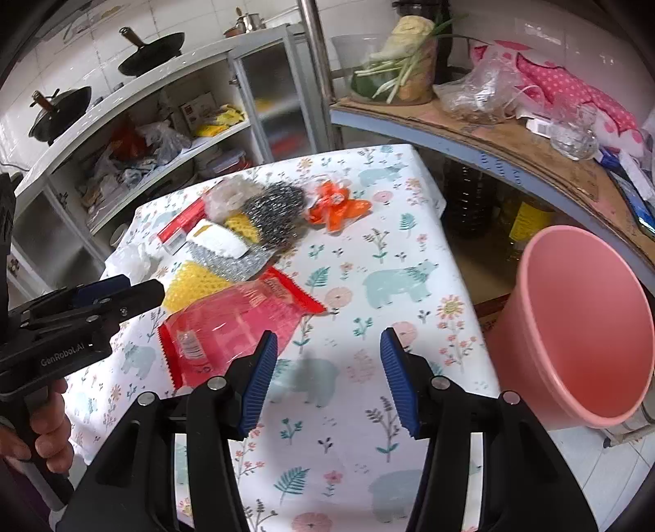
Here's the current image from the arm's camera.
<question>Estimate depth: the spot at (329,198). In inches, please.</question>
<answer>9.2in.</answer>
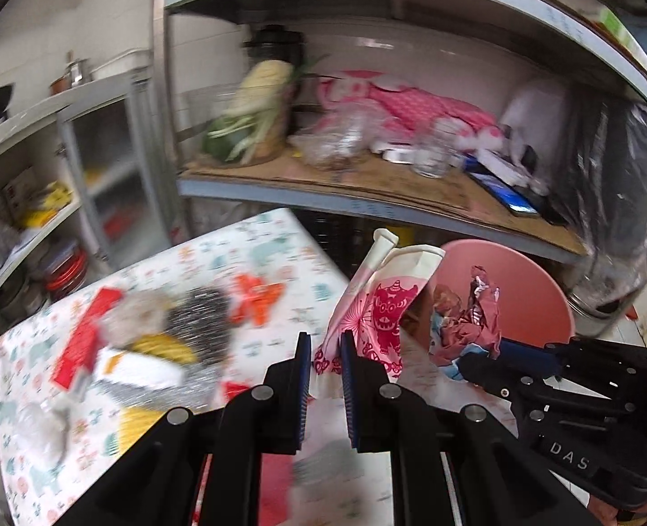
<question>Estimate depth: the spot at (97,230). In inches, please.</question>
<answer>25.9in.</answer>
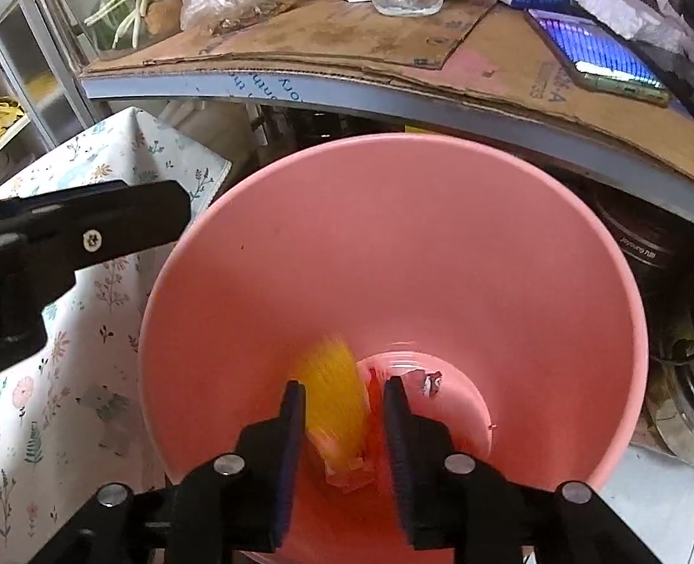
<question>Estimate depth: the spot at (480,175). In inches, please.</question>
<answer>8.0in.</answer>
